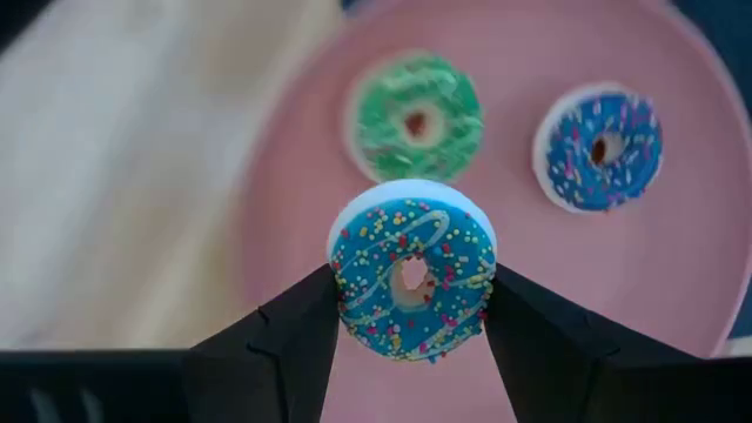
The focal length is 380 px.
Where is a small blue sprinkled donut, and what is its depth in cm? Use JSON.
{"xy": [411, 221], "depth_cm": 8.7}
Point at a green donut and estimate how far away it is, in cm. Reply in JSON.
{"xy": [414, 129], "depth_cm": 13.5}
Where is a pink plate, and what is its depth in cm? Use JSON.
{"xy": [649, 262], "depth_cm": 16.6}
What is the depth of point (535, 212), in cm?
15.9
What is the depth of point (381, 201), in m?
0.088
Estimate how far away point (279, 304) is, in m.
0.077
